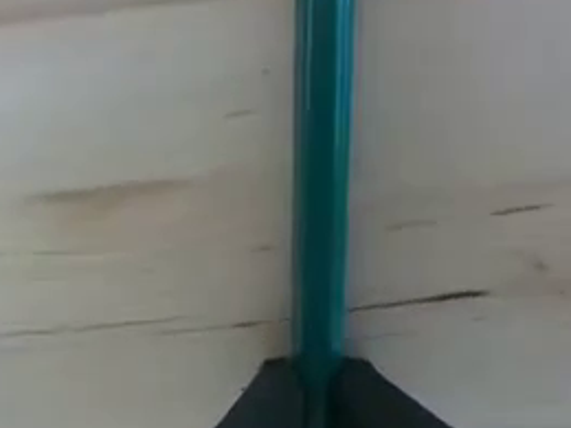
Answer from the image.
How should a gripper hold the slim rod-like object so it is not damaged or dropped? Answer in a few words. Gently but firmly, around its shaft
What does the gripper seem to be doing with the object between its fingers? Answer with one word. Grasping
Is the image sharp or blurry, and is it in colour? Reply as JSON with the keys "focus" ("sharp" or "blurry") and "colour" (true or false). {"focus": "blurry", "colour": true}
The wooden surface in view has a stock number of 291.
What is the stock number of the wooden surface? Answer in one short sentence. The wooden surface's stock number is 291.
From where this photo was taken, how far away is the thin teal-green pencil near (323, 126)? ~0.094 meters
